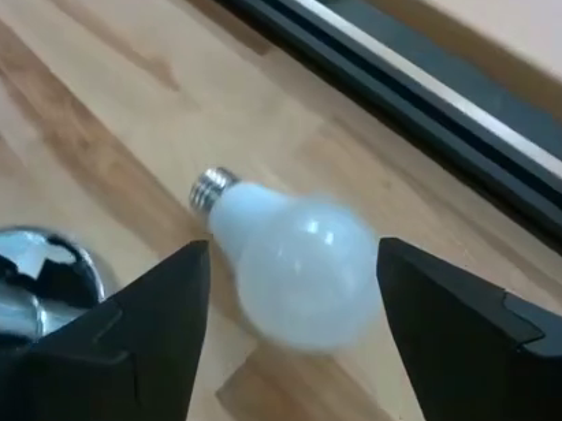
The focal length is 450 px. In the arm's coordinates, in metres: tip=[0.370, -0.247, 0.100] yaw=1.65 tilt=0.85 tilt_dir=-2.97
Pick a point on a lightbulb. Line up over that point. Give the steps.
Lightbulb: pixel (297, 243)
Where the gripper would land: (312, 308)
Gap right in the picture ≈ -0.004 m
Gap up in the picture ≈ 0.024 m
Picture right, in the arm's axes = (cos(yaw), sin(yaw)) = (cos(1.65), sin(1.65)) = (-0.079, 0.997)
Picture up, in the arm's axes = (-sin(yaw), cos(yaw)) = (-0.997, -0.079)
Move = gap right × picture right + gap up × picture up = -0.004 × (-0.079, 0.997) + 0.024 × (-0.997, -0.079) = (-0.024, -0.006) m
New position = tip + move = (0.370, -0.247) + (-0.024, -0.006) = (0.346, -0.253) m
Length of the move = √((-0.024)² + (-0.006)²) = 0.025 m
Lined up before the move (within 0.02 m)? 0.025 ≥ 0.02, so no
